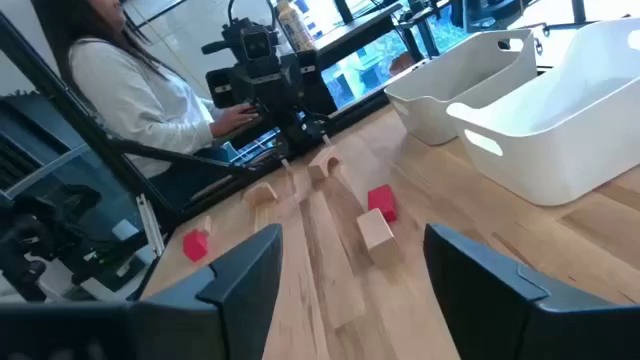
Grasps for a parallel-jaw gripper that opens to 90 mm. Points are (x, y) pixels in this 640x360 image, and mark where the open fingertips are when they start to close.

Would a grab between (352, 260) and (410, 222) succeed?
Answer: Yes

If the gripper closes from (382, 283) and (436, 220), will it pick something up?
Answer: No

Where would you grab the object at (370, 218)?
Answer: [[361, 252], [403, 232]]

